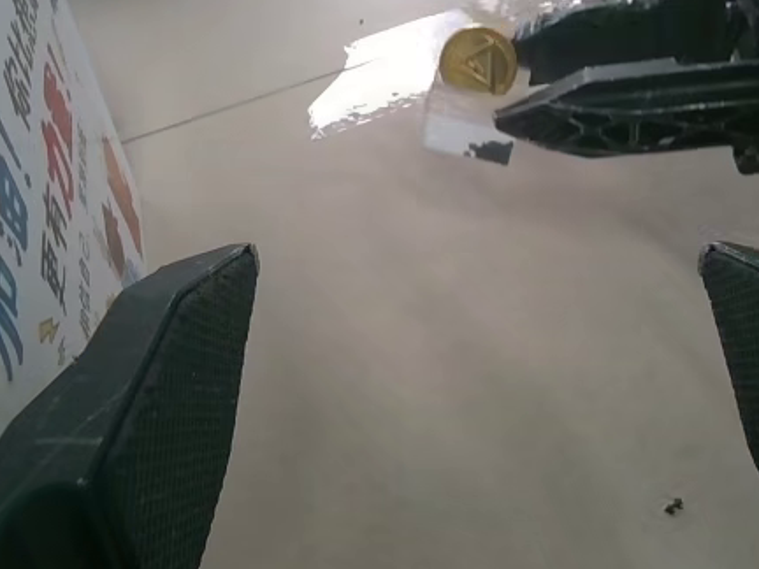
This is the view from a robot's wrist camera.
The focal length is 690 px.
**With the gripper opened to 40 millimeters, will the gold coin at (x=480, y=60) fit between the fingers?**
Yes

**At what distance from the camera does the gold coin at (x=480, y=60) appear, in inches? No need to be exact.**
~9 inches

